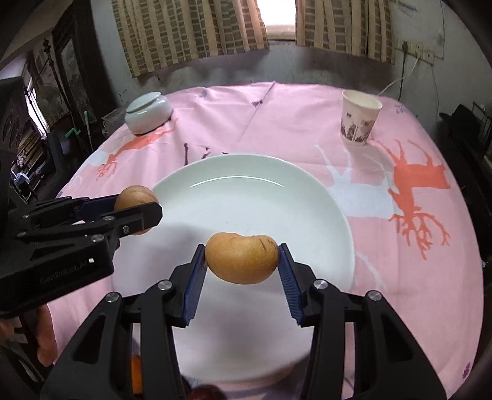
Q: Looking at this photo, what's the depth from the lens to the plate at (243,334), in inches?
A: I'd estimate 5.5 inches.
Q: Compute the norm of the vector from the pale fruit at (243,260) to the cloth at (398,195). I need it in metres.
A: roughly 0.238 metres
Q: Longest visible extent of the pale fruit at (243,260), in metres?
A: Probably 0.043 metres.
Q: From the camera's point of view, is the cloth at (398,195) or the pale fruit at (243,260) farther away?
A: I think the cloth.
